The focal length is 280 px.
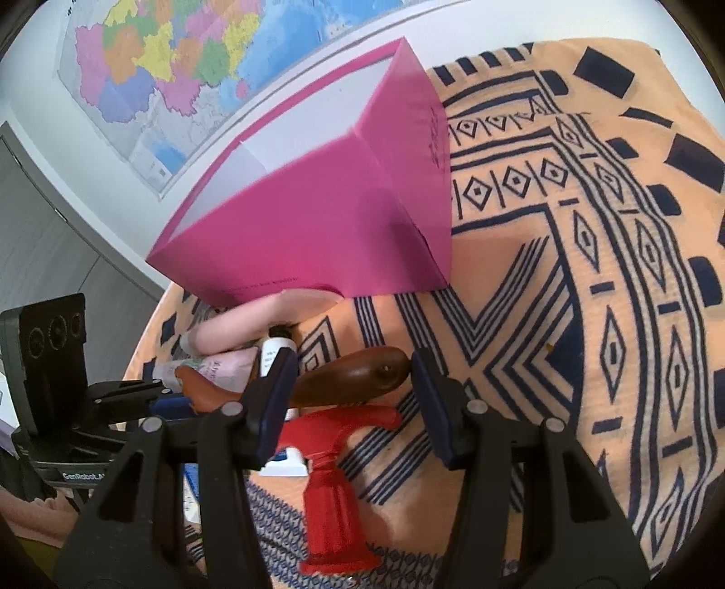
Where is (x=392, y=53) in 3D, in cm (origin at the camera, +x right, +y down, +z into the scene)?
(4.0, -23.8, 20.7)

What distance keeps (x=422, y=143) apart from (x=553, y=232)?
0.096m

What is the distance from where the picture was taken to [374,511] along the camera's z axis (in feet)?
0.334

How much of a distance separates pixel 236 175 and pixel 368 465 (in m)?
0.407

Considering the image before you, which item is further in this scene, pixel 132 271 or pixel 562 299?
pixel 132 271

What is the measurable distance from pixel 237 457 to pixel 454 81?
13.61 inches

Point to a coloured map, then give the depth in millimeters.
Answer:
[181, 77], 282 millimeters

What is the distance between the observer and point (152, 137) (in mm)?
388

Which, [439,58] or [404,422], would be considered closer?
[404,422]

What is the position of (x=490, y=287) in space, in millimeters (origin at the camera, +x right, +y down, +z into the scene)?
(76, 0, 139)

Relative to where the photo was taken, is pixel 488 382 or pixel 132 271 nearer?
pixel 488 382

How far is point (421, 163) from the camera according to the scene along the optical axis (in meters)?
0.143

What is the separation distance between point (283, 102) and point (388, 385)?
329 millimetres

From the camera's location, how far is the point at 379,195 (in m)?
0.112

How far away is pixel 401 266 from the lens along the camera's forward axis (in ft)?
0.489

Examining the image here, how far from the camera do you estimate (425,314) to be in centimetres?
15.5

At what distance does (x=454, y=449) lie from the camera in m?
0.066

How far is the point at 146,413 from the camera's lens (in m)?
0.151
